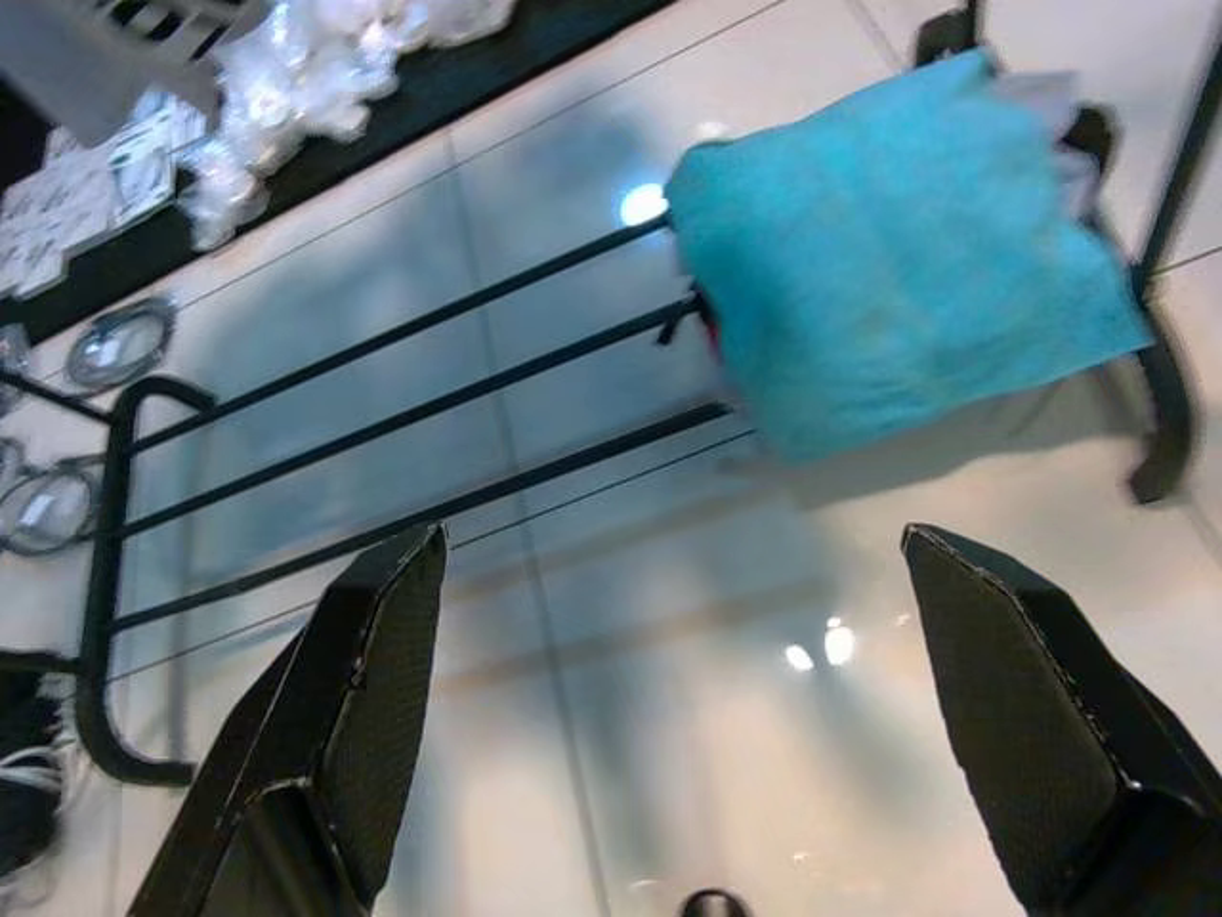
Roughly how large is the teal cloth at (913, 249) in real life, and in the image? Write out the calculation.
True size ≈ 25.7 cm
Edges: (718, 318), (1059, 199)
Apparent size = √((1059 - 718)² + (318 - 199)²) = 361 px
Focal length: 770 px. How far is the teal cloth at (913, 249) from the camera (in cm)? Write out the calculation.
Distance = focal length × true size / apparent size = 770 × 25.7 / 361 = 54.8 cm
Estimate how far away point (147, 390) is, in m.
0.916
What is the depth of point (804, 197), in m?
0.590
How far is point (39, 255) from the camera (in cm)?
126.1
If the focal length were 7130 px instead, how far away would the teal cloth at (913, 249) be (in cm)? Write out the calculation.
Distance = focal length × true size / apparent size = 7130 × 25.7 / 361 = 507.6 cm
